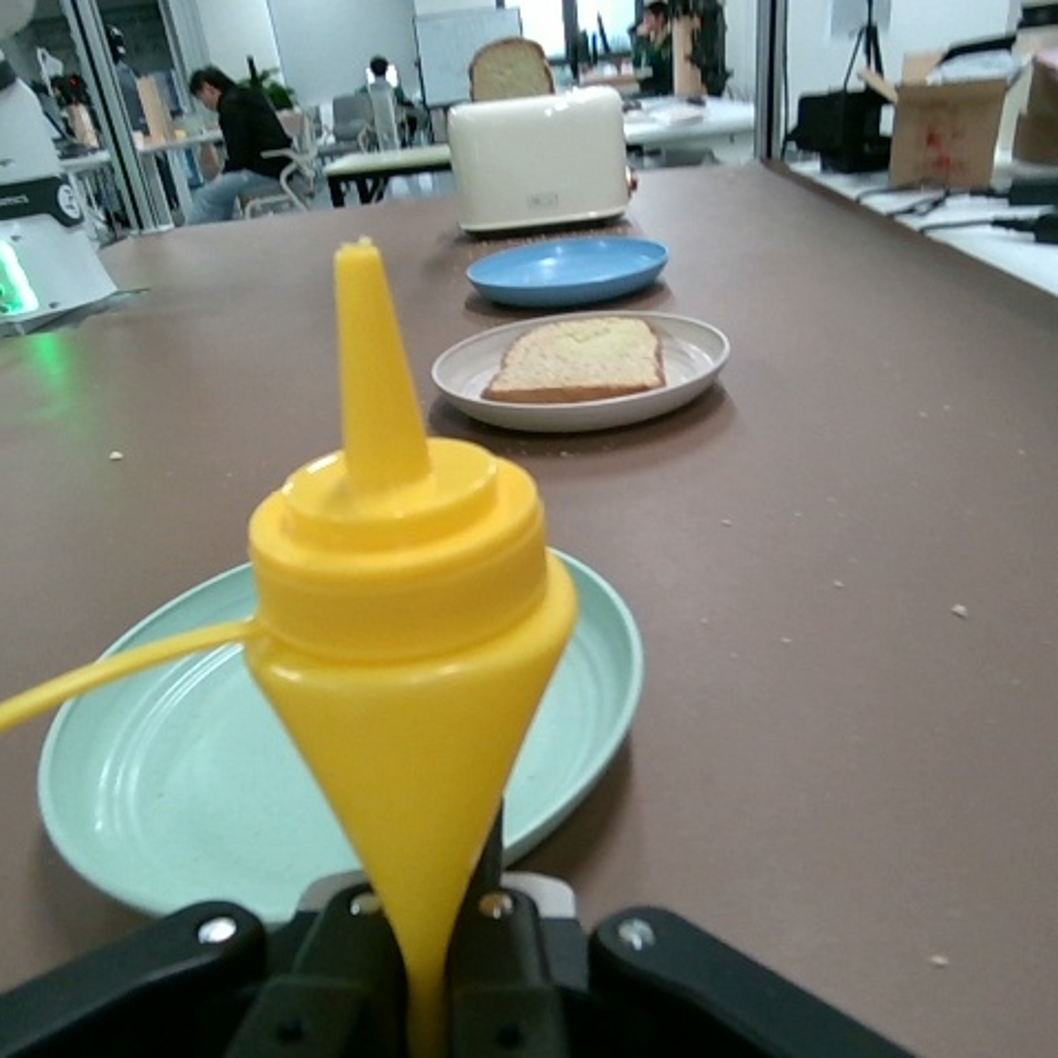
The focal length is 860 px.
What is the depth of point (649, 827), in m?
0.25
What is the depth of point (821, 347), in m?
0.61
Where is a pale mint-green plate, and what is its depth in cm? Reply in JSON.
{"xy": [179, 794], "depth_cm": 27.7}
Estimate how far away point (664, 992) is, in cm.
9.8
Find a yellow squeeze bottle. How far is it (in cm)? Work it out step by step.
Location: (417, 605)
Endpoints: (259, 609), (541, 694)
Span in the image = √((541 − 259)² + (694 − 609)²) = 295 px
True span ≈ 3.5 cm
Distance from the camera = focal length × true span ÷ span in the image = 860 × 3.5 ÷ 295 = 10.2 cm
